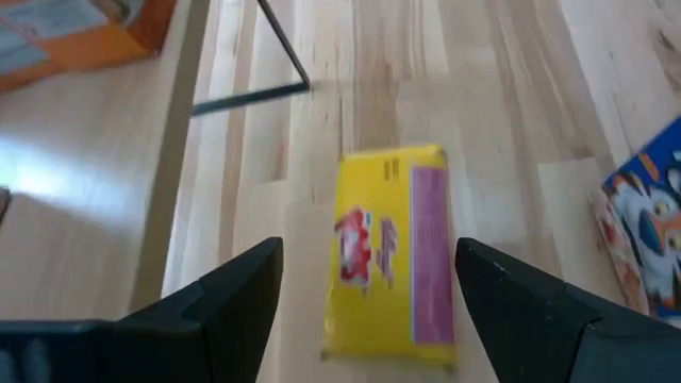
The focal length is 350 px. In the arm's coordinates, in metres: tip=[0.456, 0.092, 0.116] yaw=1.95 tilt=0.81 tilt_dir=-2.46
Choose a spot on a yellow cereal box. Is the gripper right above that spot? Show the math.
Yellow cereal box: at (388, 314)
Going straight down, the gripper lands at: (374, 254)
Gap right in the image: about 0.004 m
Gap up in the image: about -0.018 m
Image right, in the arm's axes = (cos(yaw), sin(yaw)) = (cos(1.95), sin(1.95)) = (-0.370, 0.929)
Image up, in the arm's axes = (-sin(yaw), cos(yaw)) = (-0.929, -0.370)
Move = gap right * image right + gap up * image up = 0.004 * (-0.370, 0.929) + (-0.018) * (-0.929, -0.370) = (0.015, 0.010) m
New position = tip + move = (0.456, 0.092) + (0.015, 0.010) = (0.471, 0.102) m
Distance to move = sqrt(0.015^2 + 0.010^2) = 0.018 m
Lined up (within 0.02 m)? 0.018 < 0.02, so yes
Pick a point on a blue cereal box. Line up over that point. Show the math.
Blue cereal box: at (636, 205)
Going straight down, the gripper lands at: (374, 254)
Gap right in the image: about 0.112 m
Gap up in the image: about 0.035 m
Image right, in the arm's axes = (cos(yaw), sin(yaw)) = (cos(1.95), sin(1.95)) = (-0.370, 0.929)
Image up, in the arm's axes = (-sin(yaw), cos(yaw)) = (-0.929, -0.370)
Move = gap right * image right + gap up * image up = 0.112 * (-0.370, 0.929) + 0.035 * (-0.929, -0.370) = (-0.074, 0.091) m
New position = tip + move = (0.456, 0.092) + (-0.074, 0.091) = (0.382, 0.183) m
Distance to move = sqrt((-0.074)^2 + 0.091^2) = 0.117 m
Already lined up (within 0.02 m)? 0.117 >= 0.02, so no
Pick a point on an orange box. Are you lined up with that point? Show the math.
Orange box: at (86, 35)
Going straight down, the gripper lands at: (374, 254)
Gap right in the image: about -0.095 m
Gap up in the image: about 0.078 m
Image right, in the arm's axes = (cos(yaw), sin(yaw)) = (cos(1.95), sin(1.95)) = (-0.370, 0.929)
Image up, in the arm's axes = (-sin(yaw), cos(yaw)) = (-0.929, -0.370)
Move = gap right * image right + gap up * image up = -0.095 * (-0.370, 0.929) + 0.078 * (-0.929, -0.370) = (-0.037, -0.117) m
New position = tip + move = (0.456, 0.092) + (-0.037, -0.117) = (0.419, -0.025) m
Distance to move = sqrt((-0.037)^2 + (-0.117)^2) = 0.123 m
Lined up (within 0.02 m)? 0.123 >= 0.02, so no
